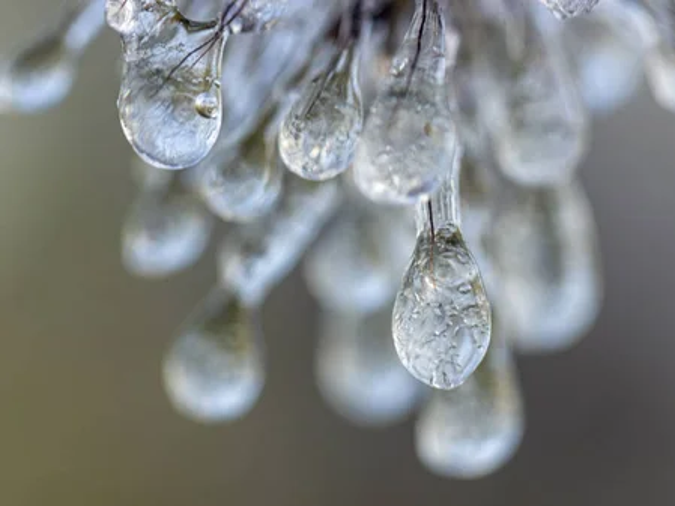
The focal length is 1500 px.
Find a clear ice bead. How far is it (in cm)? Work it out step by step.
Position in the image: (441, 299)
Opposite edges: (442, 185), (444, 389)
Apparent span = sqrt((444 - 442)^2 + (389 - 185)^2) = 204 px
Real span: about 1.2 cm
Distance from the camera = focal length * real span / apparent span = 1500 * 1.2 / 204 = 8.8 cm
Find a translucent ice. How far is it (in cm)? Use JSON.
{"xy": [215, 361], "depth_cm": 10.4}
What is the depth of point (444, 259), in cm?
8.5
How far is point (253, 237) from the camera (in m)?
0.104
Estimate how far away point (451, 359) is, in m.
0.084
